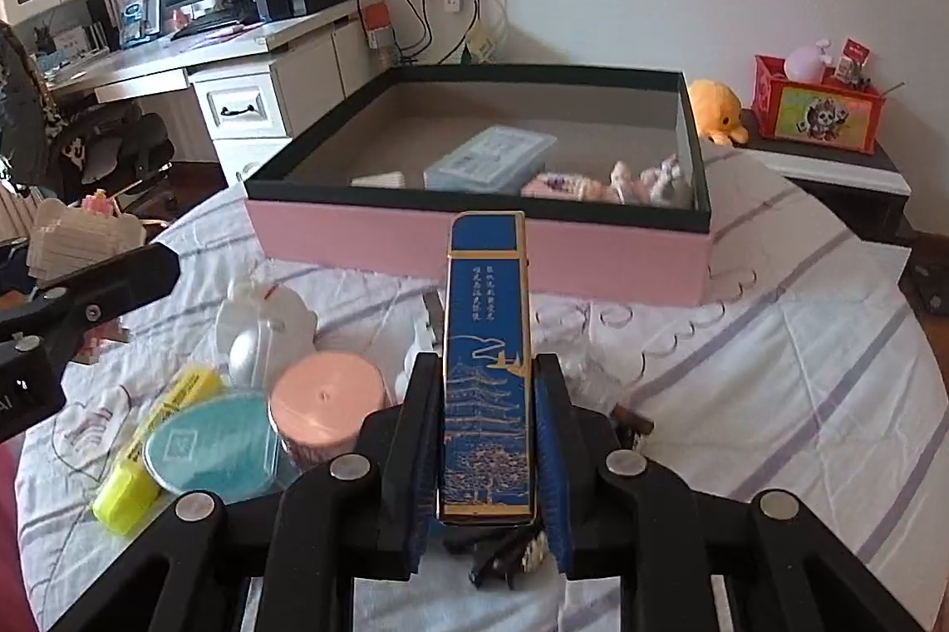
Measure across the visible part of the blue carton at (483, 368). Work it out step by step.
True size ≈ 1.8 cm
Edges: (444, 368), (529, 368)
Size in pixels = 529 - 444 = 85 px
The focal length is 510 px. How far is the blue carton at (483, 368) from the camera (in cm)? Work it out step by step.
Depth = focal length × true size / size in pixels = 510 × 1.8 / 85 = 10.8 cm
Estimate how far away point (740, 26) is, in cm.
117.5
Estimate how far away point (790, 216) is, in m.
0.31
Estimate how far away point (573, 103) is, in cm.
45.3
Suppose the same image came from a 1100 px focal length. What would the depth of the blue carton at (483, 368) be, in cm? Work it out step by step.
Depth = focal length × true size / size in pixels = 1100 × 1.8 / 85 = 23.3 cm
